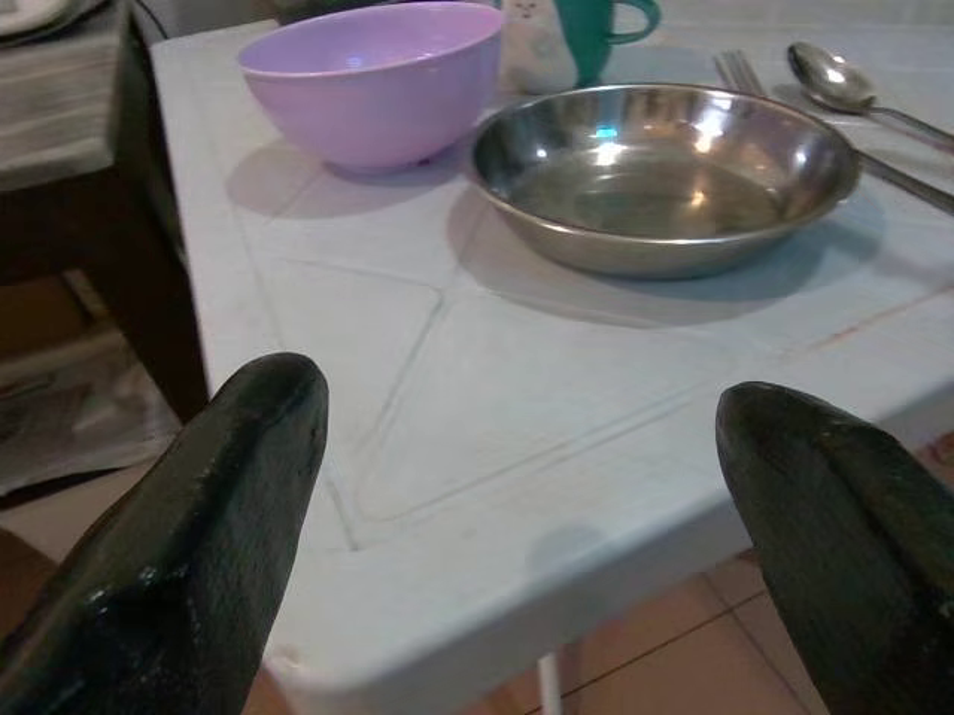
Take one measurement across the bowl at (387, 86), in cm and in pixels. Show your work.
Actual span ≈ 12.1 cm
Edges: (258, 101), (497, 75)
Apparent span = √((497 - 258)² + (101 - 75)²) = 240 px
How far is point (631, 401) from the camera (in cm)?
19.6
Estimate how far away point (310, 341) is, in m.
0.232
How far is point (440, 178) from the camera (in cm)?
32.5
